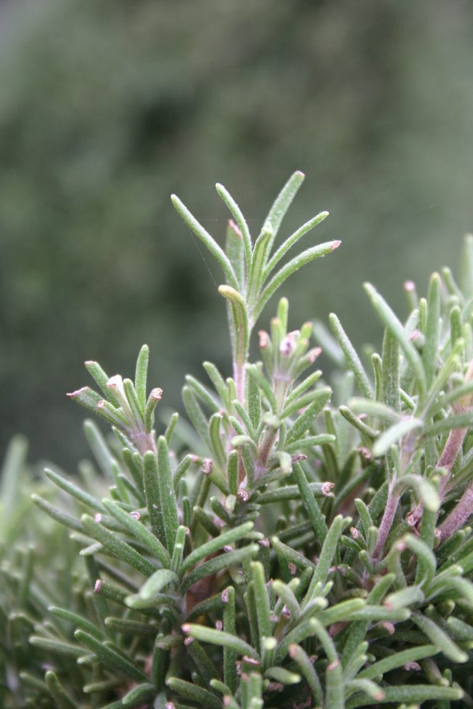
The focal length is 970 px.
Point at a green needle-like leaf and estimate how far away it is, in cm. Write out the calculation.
Position in the image: (398, 335)
Edge pixels: (367, 283), (425, 389)
Span in the image = √((425 - 367)² + (389 - 283)²) = 121 px
Real span ≈ 2.2 cm
Depth = focal length × real span / span in the image = 970 × 2.2 / 121 = 17.6 cm
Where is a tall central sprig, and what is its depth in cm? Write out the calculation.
Position in the image: (254, 265)
Edge pixels: (237, 397), (294, 173)
Span in the image = √((294 - 237)² + (397 - 173)²) = 231 px
Real span ≈ 4.9 cm
Depth = focal length × real span / span in the image = 970 × 4.9 / 231 = 20.6 cm
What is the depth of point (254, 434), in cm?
19.7
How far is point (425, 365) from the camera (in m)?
0.183
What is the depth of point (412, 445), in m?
0.185
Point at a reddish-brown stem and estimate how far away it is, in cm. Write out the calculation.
Position in the image: (387, 519)
Edge pixels: (375, 561), (395, 476)
Span in the image = √((395 - 375)² + (561 - 476)²) = 87 px
Real span ≈ 1.7 cm
Depth = focal length × real span / span in the image = 970 × 1.7 / 87 = 19.0 cm
